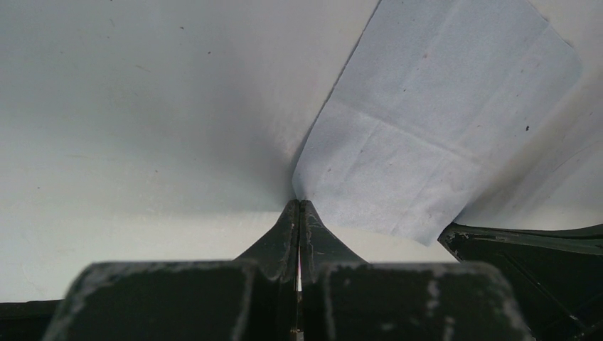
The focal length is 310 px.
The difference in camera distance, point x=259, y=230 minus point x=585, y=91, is -3.1 centimetres.
